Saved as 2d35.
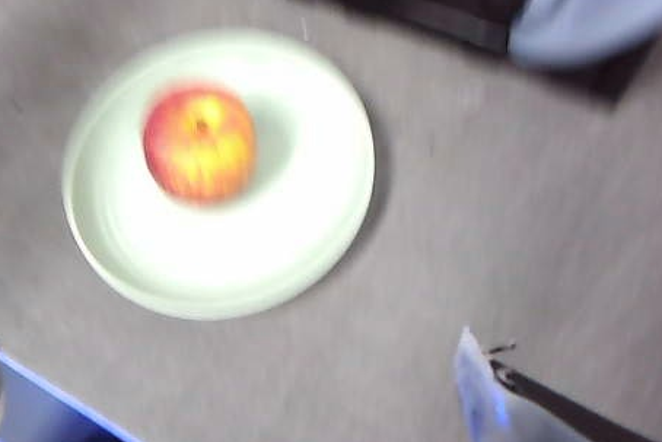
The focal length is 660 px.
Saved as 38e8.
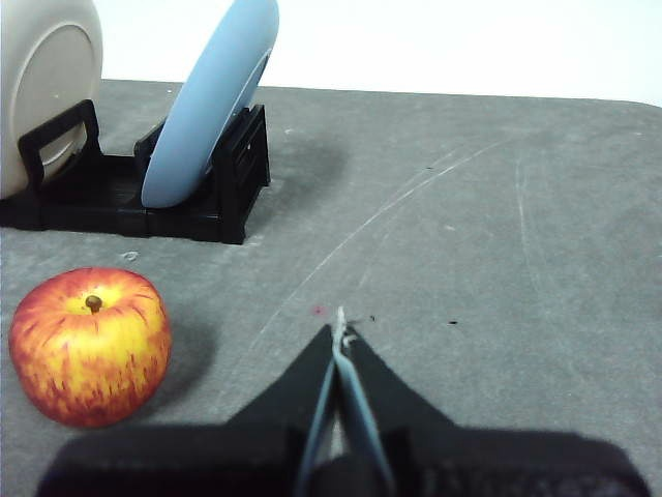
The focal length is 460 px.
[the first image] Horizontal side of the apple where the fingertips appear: right
